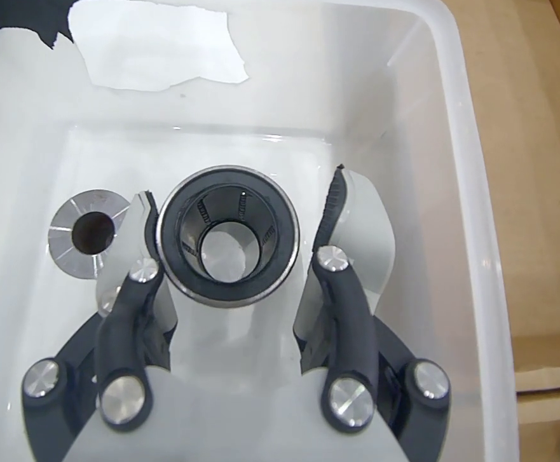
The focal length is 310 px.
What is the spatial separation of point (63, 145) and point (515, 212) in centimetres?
29.4

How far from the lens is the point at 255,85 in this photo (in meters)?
0.149

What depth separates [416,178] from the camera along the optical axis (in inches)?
4.64

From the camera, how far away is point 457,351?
3.82 inches

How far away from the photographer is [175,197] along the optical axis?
4.23 inches

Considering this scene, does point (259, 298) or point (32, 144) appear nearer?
point (259, 298)

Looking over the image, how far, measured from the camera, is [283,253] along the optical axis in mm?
110

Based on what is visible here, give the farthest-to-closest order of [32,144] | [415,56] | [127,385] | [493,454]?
[32,144]
[415,56]
[493,454]
[127,385]

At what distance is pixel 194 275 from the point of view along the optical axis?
10.4 cm

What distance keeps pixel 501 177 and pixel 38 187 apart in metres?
0.295

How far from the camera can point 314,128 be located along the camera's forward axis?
188mm

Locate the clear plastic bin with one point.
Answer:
[452,59]

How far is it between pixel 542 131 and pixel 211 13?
245 mm

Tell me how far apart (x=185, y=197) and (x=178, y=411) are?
70 millimetres

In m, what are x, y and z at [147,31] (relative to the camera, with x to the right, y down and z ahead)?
(-0.055, -0.083, 0.112)

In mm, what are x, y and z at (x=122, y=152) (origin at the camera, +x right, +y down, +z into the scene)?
(-100, -49, 179)

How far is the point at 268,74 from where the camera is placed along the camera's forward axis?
141 millimetres

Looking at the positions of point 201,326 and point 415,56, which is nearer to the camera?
point 415,56

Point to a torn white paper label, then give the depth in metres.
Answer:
[153,50], 0.123 metres
